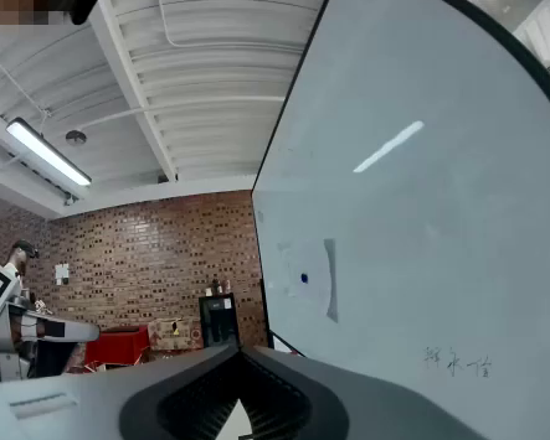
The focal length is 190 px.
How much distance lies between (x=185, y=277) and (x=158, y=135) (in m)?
1.595

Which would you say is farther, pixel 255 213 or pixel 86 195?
pixel 86 195

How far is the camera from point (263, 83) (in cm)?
154.4

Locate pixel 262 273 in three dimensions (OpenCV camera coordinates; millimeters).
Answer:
(-67, 305, 1048)

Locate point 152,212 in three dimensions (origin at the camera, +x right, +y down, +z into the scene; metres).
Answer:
(-1.559, -0.148, 2.109)

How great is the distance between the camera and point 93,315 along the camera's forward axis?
151.9cm

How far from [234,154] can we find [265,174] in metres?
1.625

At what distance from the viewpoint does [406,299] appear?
244 millimetres

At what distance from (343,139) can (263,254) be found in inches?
29.58

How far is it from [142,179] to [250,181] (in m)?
1.508

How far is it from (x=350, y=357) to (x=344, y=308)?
0.376 feet

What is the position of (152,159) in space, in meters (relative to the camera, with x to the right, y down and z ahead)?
(-1.481, -0.821, 2.029)

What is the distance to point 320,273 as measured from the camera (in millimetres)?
484

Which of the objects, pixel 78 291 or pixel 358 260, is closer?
pixel 358 260

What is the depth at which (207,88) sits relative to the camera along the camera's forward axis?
1452mm

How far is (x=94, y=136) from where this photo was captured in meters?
1.391

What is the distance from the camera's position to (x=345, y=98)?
1.146ft

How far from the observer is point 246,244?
2.260 m

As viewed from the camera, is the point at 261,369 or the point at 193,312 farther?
the point at 193,312

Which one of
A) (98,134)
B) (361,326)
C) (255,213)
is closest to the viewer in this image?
(361,326)

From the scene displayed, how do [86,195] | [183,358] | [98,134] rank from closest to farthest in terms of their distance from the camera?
[183,358] → [98,134] → [86,195]

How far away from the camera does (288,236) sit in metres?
0.685

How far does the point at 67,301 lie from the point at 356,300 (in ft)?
10.771
